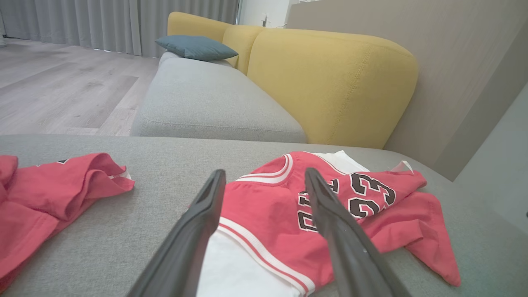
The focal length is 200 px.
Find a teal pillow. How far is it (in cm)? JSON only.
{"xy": [196, 48], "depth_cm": 145.7}
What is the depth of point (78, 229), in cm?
19.5
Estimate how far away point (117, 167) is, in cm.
22.5
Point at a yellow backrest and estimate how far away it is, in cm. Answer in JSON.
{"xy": [338, 76], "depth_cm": 65.4}
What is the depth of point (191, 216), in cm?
7.6
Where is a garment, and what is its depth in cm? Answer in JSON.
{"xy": [50, 191], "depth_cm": 18.9}
